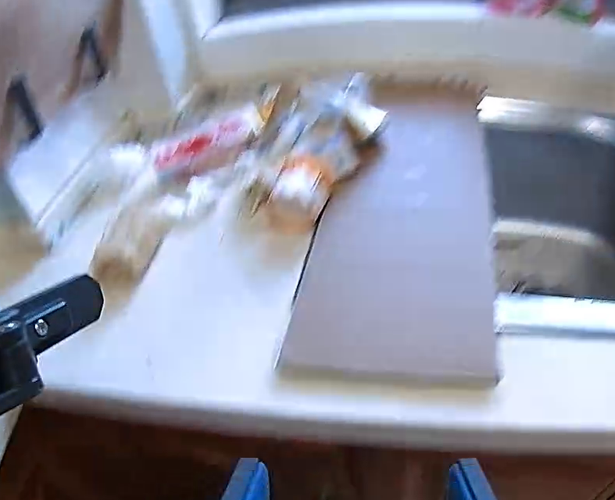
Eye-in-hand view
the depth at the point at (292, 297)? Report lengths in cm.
41.4 cm
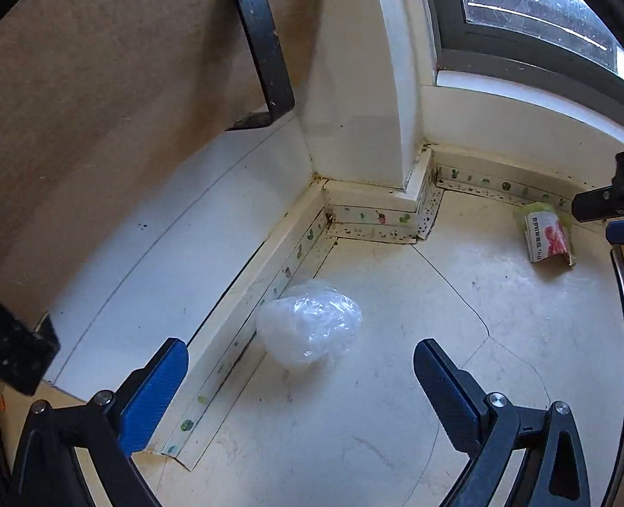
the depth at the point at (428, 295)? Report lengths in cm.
19.3 cm
